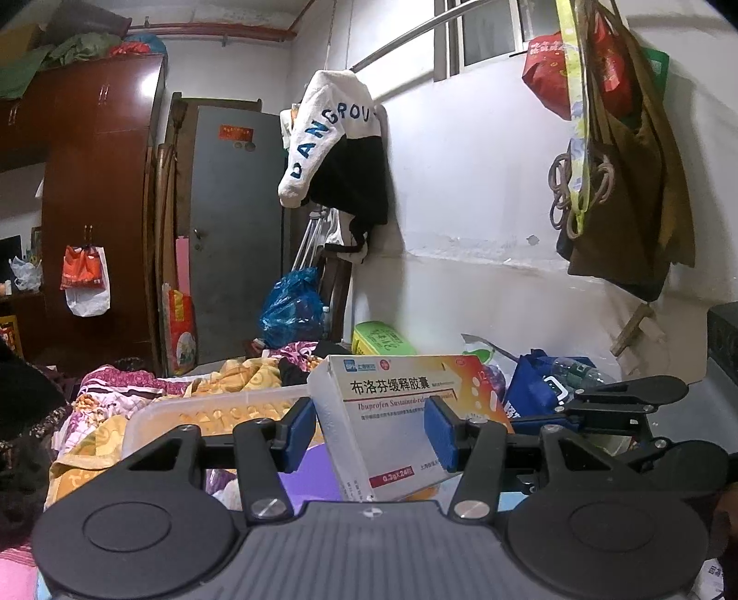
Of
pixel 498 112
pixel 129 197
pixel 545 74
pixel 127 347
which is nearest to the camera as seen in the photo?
pixel 545 74

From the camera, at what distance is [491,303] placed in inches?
38.43

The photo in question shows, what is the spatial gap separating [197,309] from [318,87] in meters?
1.84

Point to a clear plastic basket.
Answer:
(194, 416)

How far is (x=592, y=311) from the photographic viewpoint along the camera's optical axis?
0.70 metres

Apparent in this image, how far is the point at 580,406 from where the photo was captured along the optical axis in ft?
0.65

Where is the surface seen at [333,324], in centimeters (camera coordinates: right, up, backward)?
(-17.8, 1.9, -167.3)

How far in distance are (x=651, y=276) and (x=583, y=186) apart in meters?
0.20

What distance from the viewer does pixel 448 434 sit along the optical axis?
116mm

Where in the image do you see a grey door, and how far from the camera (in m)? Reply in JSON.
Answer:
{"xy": [235, 231], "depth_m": 2.360}

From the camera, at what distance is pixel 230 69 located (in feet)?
6.88

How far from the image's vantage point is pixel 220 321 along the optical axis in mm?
2438

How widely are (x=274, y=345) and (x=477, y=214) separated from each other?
0.99 m

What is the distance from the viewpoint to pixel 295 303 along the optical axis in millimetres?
1579

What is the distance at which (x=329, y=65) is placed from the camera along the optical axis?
66.77 inches

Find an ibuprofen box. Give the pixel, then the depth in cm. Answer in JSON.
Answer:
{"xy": [397, 416], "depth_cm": 15.0}

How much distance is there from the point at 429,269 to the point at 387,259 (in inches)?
10.50

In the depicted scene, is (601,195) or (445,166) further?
(445,166)

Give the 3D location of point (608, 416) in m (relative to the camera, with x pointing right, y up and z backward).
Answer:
(0.150, -0.056, -0.174)

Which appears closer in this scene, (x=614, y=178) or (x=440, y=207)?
(x=614, y=178)
